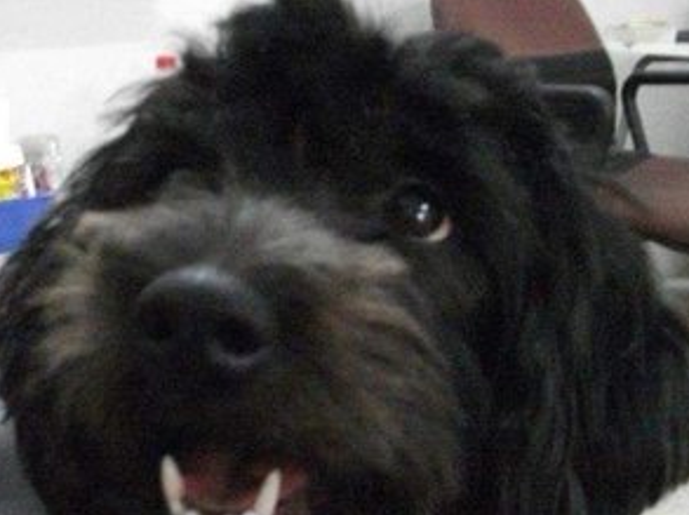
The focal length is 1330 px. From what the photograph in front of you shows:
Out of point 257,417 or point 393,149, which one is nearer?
point 257,417

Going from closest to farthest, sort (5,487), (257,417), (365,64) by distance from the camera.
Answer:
(257,417) → (365,64) → (5,487)

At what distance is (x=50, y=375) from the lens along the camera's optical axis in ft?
2.77

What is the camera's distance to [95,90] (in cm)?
288

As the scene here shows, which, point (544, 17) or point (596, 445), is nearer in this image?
point (596, 445)

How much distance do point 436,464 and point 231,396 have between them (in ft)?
0.52

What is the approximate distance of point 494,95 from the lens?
928 millimetres

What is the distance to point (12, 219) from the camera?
8.47ft

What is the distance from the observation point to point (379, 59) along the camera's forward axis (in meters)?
0.91

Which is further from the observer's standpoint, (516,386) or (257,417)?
(516,386)

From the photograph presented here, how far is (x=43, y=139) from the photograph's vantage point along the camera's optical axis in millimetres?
2755

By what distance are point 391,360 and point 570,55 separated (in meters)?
2.73

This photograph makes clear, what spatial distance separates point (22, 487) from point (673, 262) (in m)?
3.10

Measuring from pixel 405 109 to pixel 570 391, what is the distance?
0.23 metres

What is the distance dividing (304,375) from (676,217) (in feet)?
7.41

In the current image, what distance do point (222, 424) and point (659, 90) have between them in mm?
3601

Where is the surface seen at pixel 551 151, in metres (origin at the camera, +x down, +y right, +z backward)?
(-0.07, 0.15, -0.94)

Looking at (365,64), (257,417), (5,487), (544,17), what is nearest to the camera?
(257,417)

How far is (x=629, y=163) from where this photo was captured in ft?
10.7

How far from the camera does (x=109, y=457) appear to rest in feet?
2.74

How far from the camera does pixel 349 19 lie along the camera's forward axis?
3.01 feet

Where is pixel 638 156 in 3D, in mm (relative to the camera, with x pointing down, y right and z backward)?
(-253, 735, -3327)

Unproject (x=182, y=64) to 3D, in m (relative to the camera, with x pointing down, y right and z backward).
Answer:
(-0.14, -0.12, -0.98)
